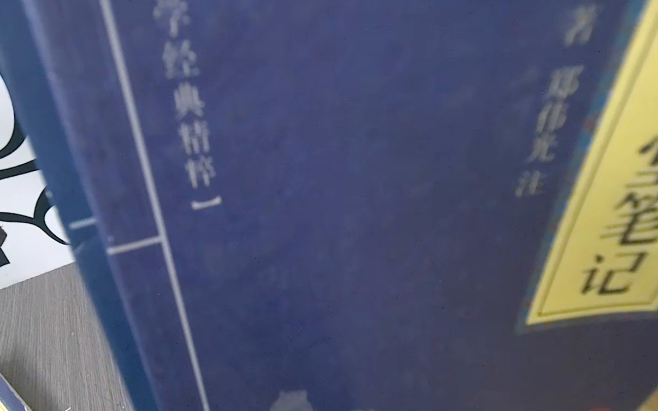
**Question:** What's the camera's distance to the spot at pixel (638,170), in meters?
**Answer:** 0.089 m

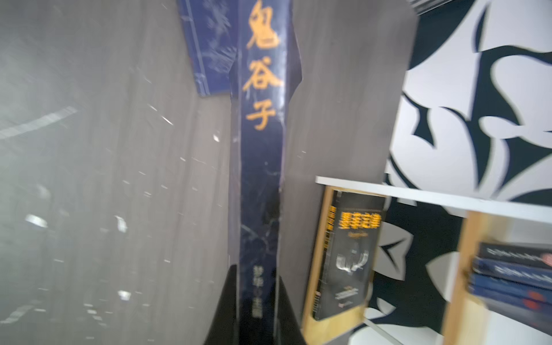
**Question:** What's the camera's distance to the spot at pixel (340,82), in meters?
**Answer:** 0.360 m

